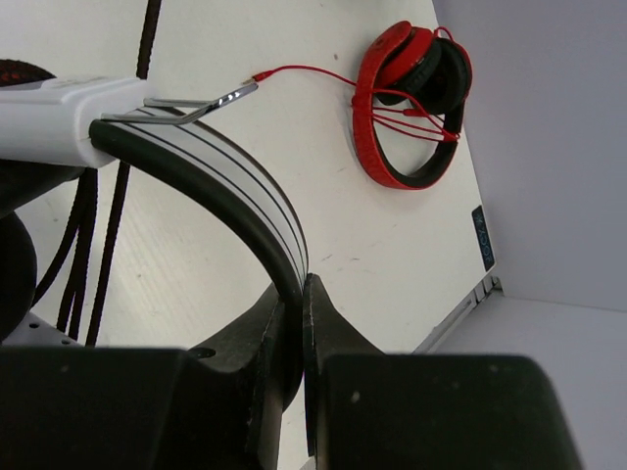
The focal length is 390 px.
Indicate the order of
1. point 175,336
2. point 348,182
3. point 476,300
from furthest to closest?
point 476,300 > point 348,182 > point 175,336

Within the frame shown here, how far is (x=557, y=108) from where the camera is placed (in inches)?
19.42

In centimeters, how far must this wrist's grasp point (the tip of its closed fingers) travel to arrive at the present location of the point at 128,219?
21.5

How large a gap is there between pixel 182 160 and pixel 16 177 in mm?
48

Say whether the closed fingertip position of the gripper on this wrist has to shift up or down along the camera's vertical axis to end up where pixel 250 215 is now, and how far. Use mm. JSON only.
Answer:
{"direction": "up", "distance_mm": 23}

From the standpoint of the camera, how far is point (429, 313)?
0.55 metres

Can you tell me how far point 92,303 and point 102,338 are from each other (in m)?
0.03

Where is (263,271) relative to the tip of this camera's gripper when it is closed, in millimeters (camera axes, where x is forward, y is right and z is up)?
(233, -44, -14)

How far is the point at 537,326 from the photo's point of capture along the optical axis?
57.9 centimetres

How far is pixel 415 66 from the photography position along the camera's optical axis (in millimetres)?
399

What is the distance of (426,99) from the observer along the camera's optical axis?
0.49 metres

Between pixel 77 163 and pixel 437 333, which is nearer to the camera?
pixel 77 163

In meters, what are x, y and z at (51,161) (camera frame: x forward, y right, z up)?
(0.090, -0.062, 0.019)

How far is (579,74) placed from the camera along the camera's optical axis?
462 millimetres

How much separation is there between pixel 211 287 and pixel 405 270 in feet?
0.89

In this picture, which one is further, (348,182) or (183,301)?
(348,182)

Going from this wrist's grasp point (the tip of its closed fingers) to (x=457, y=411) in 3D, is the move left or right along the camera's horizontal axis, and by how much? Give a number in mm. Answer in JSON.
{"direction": "right", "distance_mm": 18}

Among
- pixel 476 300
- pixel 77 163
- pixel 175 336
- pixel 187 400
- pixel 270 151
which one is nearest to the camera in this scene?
pixel 187 400

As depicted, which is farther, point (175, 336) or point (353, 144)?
point (353, 144)

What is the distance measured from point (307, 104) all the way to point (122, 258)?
0.795 ft

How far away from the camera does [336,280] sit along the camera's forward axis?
44.1 cm

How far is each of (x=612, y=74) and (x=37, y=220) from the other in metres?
0.60

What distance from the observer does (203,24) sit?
34.2 centimetres

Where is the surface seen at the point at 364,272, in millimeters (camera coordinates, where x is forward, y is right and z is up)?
(468, 62, -39)

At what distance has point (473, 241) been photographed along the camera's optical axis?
0.61 metres

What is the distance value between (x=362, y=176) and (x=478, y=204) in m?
0.26

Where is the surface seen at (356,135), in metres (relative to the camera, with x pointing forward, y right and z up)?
(0.435, 0.048, 0.119)
